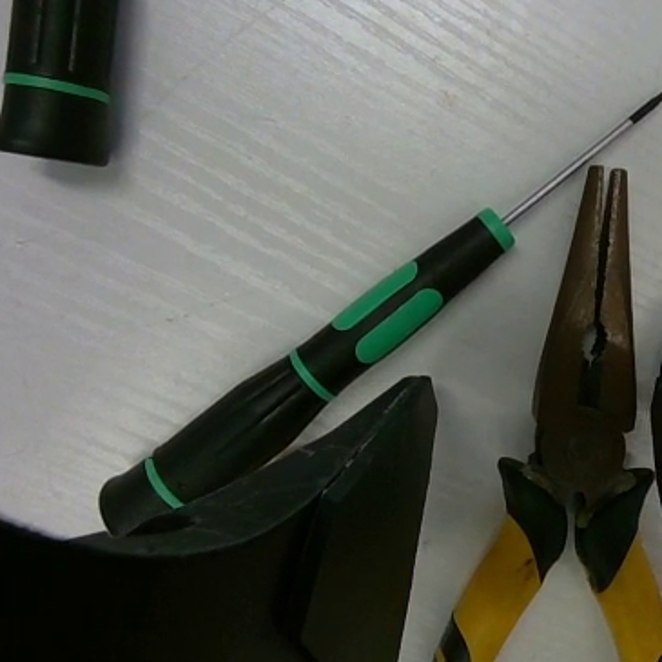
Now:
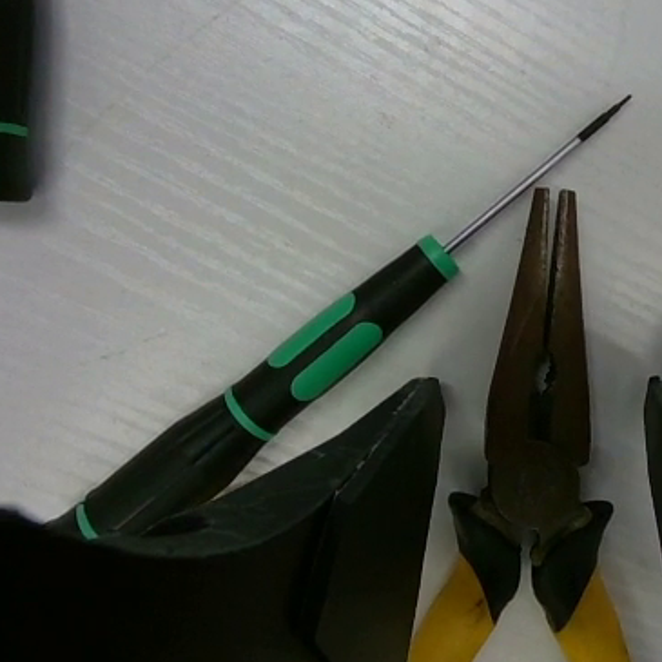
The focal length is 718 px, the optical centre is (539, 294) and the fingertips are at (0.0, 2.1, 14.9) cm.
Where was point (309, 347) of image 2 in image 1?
[373, 311]
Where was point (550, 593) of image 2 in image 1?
[594, 555]
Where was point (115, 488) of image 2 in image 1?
[181, 445]
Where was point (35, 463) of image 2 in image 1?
[101, 422]
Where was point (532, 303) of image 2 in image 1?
[584, 276]
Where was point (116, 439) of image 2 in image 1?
[183, 399]
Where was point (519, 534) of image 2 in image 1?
[566, 497]
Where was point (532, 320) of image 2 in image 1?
[584, 291]
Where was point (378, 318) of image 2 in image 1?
[439, 285]
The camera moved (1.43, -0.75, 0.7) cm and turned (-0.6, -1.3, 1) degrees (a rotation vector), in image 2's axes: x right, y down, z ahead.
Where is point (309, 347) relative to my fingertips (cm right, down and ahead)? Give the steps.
In image 1: (373, 311)
Lens distortion: small
Without the rotation = (373, 311) rotated by (0.6, 1.3, -1) degrees = (390, 306)
Parallax in x = 390 - 309 = 81 px
Pixels from centre = 390 - 539 = -149 px
Depth = (focal length · move right - pixels from centre · move ahead) / parallax = (718 · 1.43 - (-149) · 0.7) / 81 = (1026.74 - (-104.3)) / 81 = 1131.04 / 81 = 14.0 cm
Right of the camera = (x - centre x) · depth / focal length = (309 - 539) · 14.0 / 718 = -4.5 cm
Down from the camera = (y - centre y) · depth / focal length = (347 - 294) · 14.0 / 718 = 1.0 cm
From the fingertips = (right, down, depth) - fingertips = (-4.5, 1.0, 14.0) - (0.0, 2.1, 14.9) = (-4.5, -1.1, -0.9) cm
Between the fingers? maybe
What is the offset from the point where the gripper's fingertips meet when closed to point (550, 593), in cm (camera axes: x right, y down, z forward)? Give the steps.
In image 1: (594, 555)
Lens distortion: small
Without the rotation = (594, 555) rotated by (0.6, 1.3, -1) degrees = (615, 546)
Parallax in x = 615 - 550 = 65 px
Pixels from centre = 615 - 539 = 76 px
Depth = (focal length · move right - pixels from centre · move ahead) / parallax = (718 · 1.43 - 76 · 0.7) / 65 = (1026.74 - 53.2) / 65 = 973.54 / 65 = 15.0 cm
Right of the camera = (x - centre x) · depth / focal length = (550 - 539) · 15.0 / 718 = 0.2 cm
Down from the camera = (y - centre y) · depth / focal length = (593 - 294) · 15.0 / 718 = 6.2 cm
From the fingertips = (right, down, depth) - fingertips = (0.2, 6.2, 15.0) - (0.0, 2.1, 14.9) = (0.2, 4.1, 0.1) cm
Between the fingers? no
